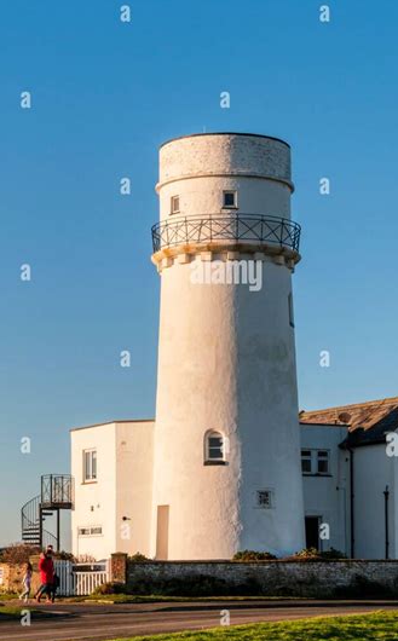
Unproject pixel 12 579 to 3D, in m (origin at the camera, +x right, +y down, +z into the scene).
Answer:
(-5.86, 8.17, 44.75)

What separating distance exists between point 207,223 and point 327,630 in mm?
22204

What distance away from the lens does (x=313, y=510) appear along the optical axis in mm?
53638

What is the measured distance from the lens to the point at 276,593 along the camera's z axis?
43374 millimetres

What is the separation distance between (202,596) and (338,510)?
13.2m

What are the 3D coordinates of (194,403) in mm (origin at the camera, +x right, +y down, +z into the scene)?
(-160, 2761, 47203)

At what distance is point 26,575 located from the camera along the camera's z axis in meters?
41.8

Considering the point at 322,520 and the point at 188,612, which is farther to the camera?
the point at 322,520

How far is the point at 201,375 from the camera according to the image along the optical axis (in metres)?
47.2

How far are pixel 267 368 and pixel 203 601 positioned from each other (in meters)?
10.2

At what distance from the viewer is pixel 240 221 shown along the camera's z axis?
156ft

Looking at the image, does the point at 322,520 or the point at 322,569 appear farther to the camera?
the point at 322,520

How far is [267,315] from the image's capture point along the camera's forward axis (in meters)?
47.8

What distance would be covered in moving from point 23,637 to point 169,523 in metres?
20.1

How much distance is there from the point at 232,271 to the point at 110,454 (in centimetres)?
859

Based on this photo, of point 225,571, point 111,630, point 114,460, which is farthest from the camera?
point 114,460

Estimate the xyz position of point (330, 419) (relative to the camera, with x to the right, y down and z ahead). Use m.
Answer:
(5.48, 4.10, 58.80)

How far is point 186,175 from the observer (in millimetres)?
48244

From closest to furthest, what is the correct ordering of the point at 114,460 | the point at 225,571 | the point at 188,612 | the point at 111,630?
the point at 111,630, the point at 188,612, the point at 225,571, the point at 114,460

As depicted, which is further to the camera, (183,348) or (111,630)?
(183,348)

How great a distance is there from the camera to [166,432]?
48.0 m

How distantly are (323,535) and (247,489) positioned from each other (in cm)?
754

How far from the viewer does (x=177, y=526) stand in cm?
4701
